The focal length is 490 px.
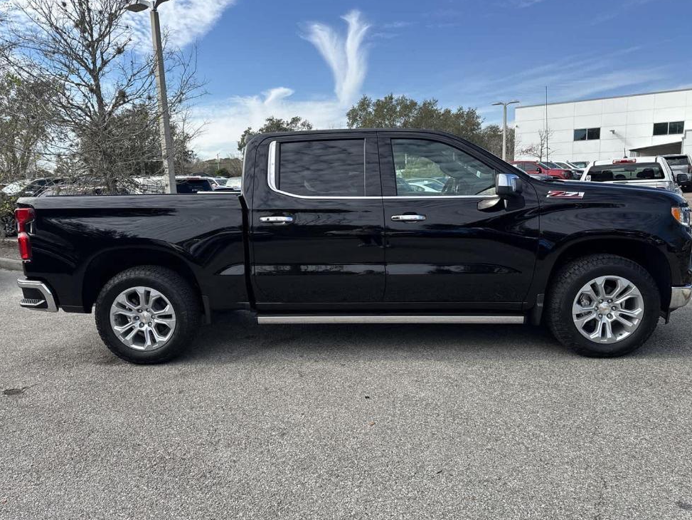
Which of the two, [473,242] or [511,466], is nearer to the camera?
[511,466]

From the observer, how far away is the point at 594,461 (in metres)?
2.57

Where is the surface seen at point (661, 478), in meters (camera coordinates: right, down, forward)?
(1.54, 1.07, 2.41)

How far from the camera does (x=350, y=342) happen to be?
4.49 metres

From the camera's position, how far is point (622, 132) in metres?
52.8

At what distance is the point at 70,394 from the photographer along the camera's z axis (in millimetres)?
3532

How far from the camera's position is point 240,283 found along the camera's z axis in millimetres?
3959

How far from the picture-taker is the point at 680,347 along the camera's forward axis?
4.18 m

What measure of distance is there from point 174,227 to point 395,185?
178cm

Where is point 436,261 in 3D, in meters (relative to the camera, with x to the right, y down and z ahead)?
(0.71, 0.01, 3.87)

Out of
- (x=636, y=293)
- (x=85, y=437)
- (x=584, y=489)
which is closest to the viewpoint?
(x=584, y=489)

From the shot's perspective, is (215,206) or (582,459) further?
(215,206)

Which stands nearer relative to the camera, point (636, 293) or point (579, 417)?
point (579, 417)

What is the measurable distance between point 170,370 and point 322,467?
191 cm

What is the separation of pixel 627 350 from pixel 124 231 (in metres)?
4.09

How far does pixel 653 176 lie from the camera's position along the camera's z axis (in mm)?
10421

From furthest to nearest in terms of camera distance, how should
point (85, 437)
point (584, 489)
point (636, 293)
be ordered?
point (636, 293) → point (85, 437) → point (584, 489)

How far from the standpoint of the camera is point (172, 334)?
3.98m

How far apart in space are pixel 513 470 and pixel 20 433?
2.90 meters

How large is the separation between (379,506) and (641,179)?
10439 millimetres

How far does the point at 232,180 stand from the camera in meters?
23.2

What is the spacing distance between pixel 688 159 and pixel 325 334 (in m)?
27.2

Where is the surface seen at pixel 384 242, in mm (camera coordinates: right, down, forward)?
(299, -136, 3845)
